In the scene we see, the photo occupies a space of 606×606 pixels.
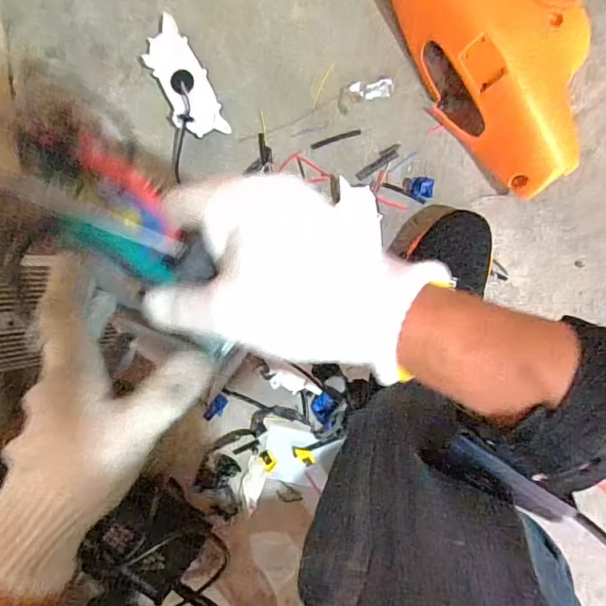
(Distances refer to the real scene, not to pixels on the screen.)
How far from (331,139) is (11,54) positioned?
0.41 metres

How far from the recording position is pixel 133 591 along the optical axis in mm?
596

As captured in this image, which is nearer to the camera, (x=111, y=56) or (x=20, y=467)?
(x=20, y=467)

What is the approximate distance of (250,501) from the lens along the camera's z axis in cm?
65.4

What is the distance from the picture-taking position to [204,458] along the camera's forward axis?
665mm

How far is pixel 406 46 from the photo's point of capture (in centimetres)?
56.6

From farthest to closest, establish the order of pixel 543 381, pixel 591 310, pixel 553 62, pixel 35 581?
pixel 591 310
pixel 553 62
pixel 35 581
pixel 543 381

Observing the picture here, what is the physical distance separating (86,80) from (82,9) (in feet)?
0.28

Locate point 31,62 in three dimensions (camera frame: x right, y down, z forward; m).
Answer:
(-0.340, -0.301, 0.599)

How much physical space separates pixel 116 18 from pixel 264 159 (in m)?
0.25

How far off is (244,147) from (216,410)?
0.35 metres

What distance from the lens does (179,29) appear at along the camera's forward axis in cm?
58.2

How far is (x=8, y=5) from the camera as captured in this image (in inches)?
23.22

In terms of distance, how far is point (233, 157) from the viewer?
606 mm

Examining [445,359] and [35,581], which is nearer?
[445,359]

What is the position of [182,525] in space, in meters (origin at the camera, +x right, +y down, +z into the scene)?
(-0.165, 0.304, 0.651)

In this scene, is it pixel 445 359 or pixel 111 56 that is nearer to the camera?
pixel 445 359

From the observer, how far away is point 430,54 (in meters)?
0.55

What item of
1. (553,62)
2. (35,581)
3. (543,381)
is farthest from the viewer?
(553,62)

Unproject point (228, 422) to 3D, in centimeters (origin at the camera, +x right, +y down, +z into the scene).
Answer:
(-10.1, 16.3, 64.9)

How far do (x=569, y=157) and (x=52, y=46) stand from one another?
630 millimetres

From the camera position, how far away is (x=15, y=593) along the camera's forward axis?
9.08 inches

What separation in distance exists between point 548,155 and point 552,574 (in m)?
0.41
